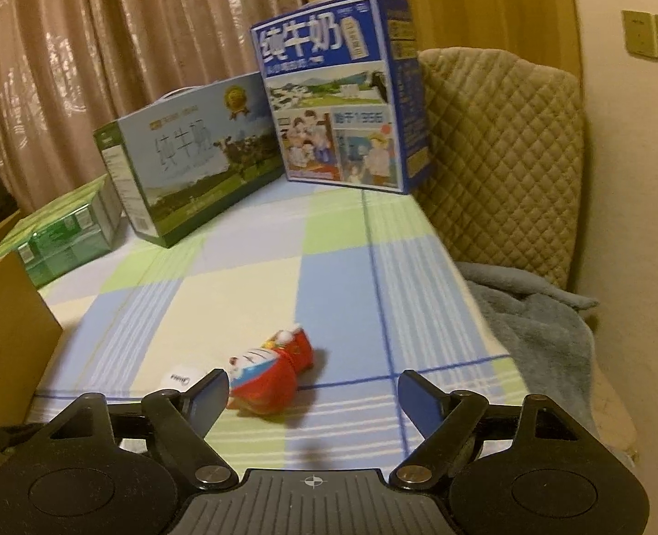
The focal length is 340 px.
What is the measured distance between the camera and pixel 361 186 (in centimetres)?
49.5

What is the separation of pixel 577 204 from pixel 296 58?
23.38 inches

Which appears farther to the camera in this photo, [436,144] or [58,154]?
[58,154]

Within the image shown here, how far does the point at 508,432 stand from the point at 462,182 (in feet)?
1.78

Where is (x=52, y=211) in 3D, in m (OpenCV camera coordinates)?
(-0.524, -0.120, 0.493)

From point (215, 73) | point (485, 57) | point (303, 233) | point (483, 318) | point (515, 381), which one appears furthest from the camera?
point (215, 73)

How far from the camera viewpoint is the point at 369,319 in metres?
0.28

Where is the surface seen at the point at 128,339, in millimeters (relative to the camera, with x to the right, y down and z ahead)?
(-210, 72, 309)

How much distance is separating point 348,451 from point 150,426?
0.484 ft

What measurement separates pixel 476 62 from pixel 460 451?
597 mm

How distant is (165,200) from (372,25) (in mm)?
359

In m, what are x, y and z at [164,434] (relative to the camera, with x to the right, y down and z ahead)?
(-0.038, 0.038, 0.065)

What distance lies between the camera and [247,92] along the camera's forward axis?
503 mm

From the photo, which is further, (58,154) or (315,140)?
(58,154)

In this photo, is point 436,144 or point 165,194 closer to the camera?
point 165,194

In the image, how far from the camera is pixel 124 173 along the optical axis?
0.41 meters

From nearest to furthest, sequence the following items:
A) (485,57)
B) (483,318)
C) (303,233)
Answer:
(483,318) → (303,233) → (485,57)

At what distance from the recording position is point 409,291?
0.982ft

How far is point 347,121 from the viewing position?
44.5 cm

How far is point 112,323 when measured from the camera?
1.098 feet

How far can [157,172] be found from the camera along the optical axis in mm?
418

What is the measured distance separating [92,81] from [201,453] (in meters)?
1.70

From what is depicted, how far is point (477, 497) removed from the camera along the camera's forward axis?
0.05 m
